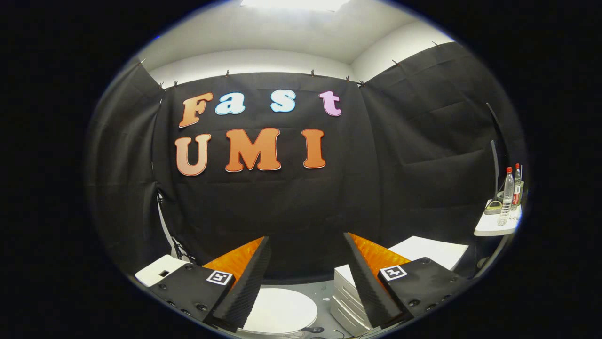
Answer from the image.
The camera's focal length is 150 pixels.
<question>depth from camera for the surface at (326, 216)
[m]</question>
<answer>1.20 m</answer>
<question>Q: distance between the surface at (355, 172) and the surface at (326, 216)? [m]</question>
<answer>0.49 m</answer>
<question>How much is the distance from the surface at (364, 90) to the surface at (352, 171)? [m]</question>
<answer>1.08 m</answer>
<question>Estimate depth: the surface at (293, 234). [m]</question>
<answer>1.16 m</answer>
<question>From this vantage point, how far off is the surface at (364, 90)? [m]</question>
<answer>1.35 m</answer>
